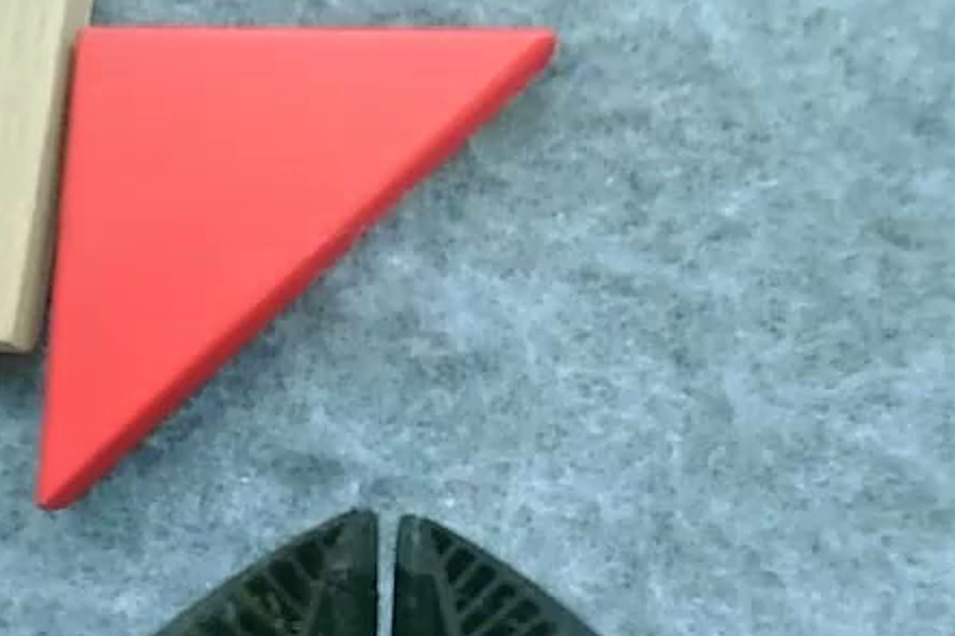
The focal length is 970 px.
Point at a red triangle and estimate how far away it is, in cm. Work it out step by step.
Location: (232, 154)
Opposite edges: (83, 39), (308, 282)
Apparent size = √((308 − 83)² + (282 − 39)²) = 331 px
Real size ≈ 4.8 cm
Depth = focal length × real size / apparent size = 970 × 4.8 / 331 = 14.1 cm
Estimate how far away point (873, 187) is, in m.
0.144
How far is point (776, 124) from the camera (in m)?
0.146
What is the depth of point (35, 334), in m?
0.137
